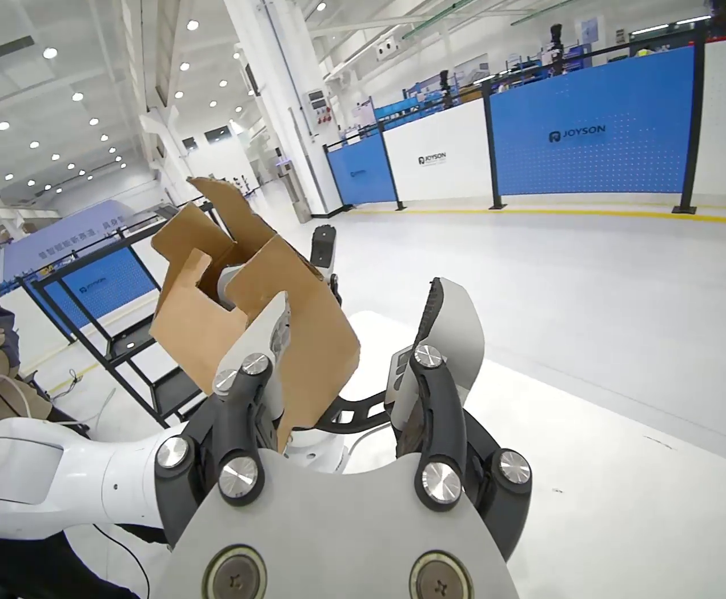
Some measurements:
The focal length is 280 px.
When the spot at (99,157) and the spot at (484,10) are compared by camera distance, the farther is the spot at (99,157).
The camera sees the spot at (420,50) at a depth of 4.72 m.
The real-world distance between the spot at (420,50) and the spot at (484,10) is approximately 1.15 m.
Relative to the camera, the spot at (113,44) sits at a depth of 3.81 m.
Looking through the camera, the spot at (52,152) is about 4.45 m away.
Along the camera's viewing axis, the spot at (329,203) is 4.47 m out.
